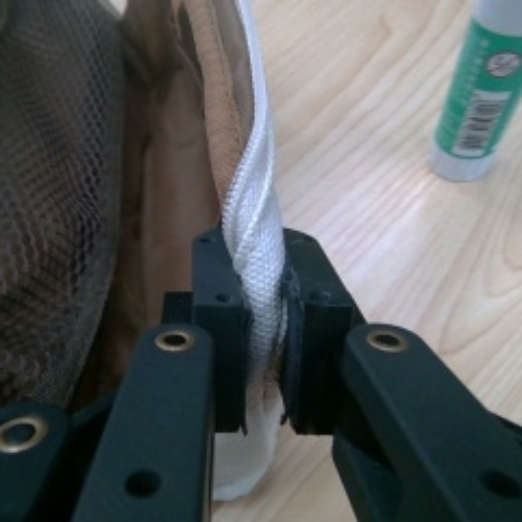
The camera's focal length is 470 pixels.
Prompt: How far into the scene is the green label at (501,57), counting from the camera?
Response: 6.0in.

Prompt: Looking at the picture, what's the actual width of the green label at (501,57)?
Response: 0.9in.

